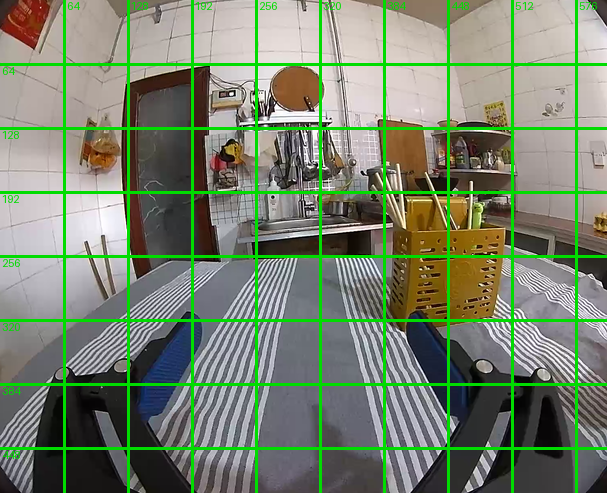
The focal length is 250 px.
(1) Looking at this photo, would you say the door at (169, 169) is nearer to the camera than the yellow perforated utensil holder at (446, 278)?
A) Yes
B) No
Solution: B
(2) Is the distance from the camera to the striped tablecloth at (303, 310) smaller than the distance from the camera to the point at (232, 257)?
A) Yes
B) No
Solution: A
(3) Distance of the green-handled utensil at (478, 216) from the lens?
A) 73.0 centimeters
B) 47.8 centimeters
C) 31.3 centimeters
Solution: C
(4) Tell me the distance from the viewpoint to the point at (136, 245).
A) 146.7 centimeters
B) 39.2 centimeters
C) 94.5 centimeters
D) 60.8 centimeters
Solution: A
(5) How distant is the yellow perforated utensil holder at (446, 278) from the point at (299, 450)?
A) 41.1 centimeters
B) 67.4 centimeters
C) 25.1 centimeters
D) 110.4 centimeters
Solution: C
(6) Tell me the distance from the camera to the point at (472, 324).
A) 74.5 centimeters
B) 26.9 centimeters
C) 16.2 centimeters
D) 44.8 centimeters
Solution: B
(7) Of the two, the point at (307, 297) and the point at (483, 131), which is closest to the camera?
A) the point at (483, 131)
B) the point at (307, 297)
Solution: B
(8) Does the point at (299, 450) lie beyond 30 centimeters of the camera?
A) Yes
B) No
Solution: B
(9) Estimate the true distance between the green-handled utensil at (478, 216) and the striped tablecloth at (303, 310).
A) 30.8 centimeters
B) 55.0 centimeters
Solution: A
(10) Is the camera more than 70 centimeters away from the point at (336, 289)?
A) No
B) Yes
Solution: A
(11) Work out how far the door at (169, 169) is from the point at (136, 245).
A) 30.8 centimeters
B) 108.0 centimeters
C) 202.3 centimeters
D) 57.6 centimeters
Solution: D
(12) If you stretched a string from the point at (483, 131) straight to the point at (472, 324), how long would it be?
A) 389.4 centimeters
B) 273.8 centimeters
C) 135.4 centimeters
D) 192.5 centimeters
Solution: D
